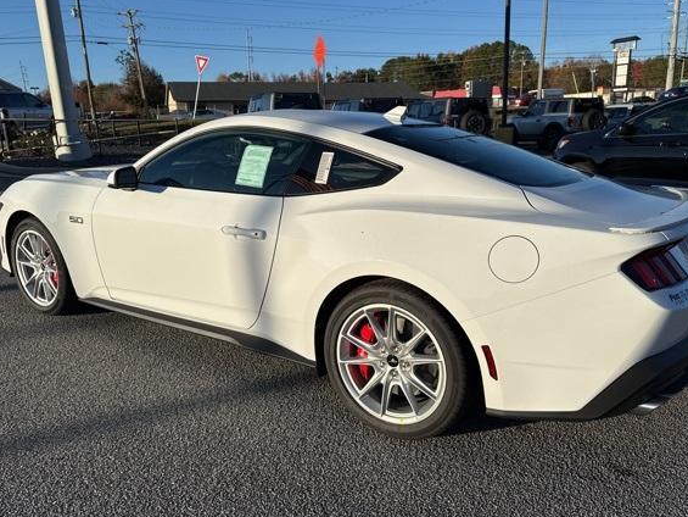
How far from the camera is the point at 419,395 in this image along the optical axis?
282 centimetres

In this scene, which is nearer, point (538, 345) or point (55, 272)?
point (538, 345)

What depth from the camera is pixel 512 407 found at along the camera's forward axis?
2.50 m

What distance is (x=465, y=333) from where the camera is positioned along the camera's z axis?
253 centimetres

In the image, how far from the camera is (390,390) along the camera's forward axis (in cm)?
284

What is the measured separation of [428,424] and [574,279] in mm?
923

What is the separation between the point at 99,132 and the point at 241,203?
64.4ft

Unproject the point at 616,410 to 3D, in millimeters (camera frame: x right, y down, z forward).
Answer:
(1071, 595, 2365)

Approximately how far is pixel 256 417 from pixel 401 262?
1.11 metres

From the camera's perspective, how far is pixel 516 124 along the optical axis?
71.6ft

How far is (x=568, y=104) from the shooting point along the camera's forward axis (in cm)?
2081

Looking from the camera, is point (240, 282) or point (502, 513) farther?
point (240, 282)

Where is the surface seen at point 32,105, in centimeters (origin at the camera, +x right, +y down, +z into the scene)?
(-1096, -538, 2146)

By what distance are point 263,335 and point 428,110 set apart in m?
19.0

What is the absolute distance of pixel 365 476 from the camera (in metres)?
2.54

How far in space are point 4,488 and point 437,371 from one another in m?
1.86

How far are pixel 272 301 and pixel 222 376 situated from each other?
68 centimetres

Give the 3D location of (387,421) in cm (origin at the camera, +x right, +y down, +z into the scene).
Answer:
(20, 75, 281)

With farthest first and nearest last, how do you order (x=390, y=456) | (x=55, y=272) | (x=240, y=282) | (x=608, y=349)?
(x=55, y=272), (x=240, y=282), (x=390, y=456), (x=608, y=349)

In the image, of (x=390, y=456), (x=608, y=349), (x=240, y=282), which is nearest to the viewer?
(x=608, y=349)

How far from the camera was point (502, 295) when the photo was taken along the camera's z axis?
2405 millimetres

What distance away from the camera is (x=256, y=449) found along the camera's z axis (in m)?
2.75
